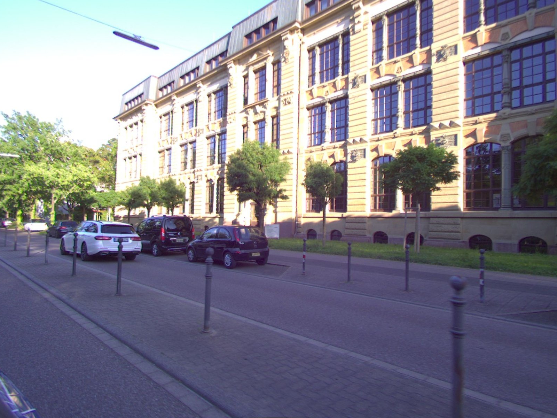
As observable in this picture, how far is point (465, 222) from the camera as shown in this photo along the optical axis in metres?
18.4

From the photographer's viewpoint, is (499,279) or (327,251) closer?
(499,279)

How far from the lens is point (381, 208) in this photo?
22879mm

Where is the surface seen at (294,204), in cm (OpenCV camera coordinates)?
(124, -31, 2679)

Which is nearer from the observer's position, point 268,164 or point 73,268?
point 73,268

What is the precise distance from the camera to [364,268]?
11.3 meters

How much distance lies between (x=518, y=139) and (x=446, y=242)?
237 inches

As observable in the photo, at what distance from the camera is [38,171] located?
3291cm

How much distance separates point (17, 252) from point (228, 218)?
63.6 feet

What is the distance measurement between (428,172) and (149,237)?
11002 millimetres

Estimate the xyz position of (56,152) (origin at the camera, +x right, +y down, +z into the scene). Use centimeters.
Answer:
(-2686, -666, 4177)

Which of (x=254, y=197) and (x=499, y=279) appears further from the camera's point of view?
(x=254, y=197)

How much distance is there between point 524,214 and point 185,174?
106ft

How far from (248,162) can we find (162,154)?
95.4 ft

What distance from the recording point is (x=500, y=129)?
1758 centimetres

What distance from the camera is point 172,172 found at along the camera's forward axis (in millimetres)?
41512

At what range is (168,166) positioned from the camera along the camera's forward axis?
43.2 m

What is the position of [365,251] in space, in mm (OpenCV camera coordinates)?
(3950, 1853, 15750)

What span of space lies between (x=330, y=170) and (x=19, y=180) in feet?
123

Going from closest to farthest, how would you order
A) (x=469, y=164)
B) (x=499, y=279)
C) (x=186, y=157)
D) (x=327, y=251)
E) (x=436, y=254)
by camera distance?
1. (x=499, y=279)
2. (x=436, y=254)
3. (x=327, y=251)
4. (x=469, y=164)
5. (x=186, y=157)

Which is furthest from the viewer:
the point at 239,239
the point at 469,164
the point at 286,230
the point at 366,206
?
the point at 286,230

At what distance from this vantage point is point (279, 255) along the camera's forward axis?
15.3 metres

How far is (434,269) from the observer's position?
11.4 metres
